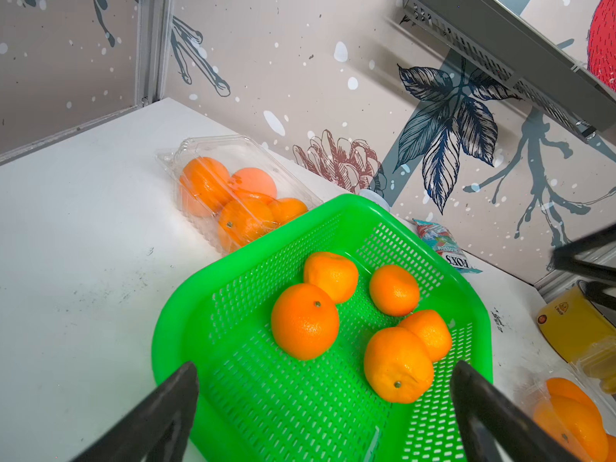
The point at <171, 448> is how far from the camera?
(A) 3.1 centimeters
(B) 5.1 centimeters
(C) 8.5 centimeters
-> (C) 8.5 centimeters
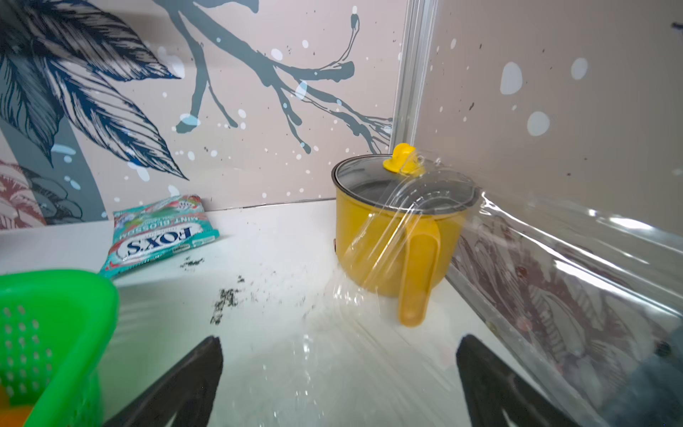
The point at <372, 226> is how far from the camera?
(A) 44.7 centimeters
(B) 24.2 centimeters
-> (B) 24.2 centimeters
